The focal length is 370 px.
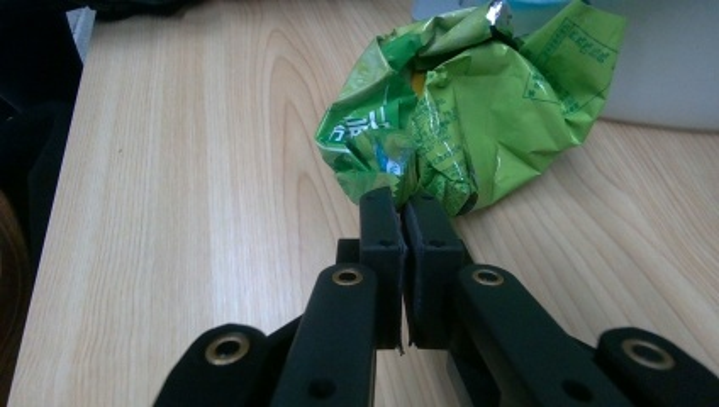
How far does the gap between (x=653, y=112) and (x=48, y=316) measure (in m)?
0.274

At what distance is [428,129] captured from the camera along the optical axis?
0.422 feet

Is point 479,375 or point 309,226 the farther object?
point 309,226

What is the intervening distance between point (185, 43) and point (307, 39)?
8.2 centimetres

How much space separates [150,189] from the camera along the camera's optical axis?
0.182 metres

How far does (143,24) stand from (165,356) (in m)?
0.230

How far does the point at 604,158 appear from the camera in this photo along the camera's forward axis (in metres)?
0.164

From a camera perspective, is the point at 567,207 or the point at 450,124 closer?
the point at 450,124

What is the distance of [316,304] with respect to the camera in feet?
0.212

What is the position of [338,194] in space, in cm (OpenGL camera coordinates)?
(-0.9, 0.4, -17.0)

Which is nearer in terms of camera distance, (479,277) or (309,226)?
(479,277)

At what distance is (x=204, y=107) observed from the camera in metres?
0.208

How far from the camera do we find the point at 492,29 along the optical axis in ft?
0.397

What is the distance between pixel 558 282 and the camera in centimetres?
14.0

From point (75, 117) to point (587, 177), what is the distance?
0.275 metres

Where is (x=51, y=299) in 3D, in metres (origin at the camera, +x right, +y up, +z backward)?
(-0.132, -0.041, -0.157)

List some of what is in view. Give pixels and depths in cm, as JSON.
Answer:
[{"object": "crumpled green wrapper", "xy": [462, 109], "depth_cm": 12.9}]

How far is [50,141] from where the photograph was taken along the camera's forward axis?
0.227 metres
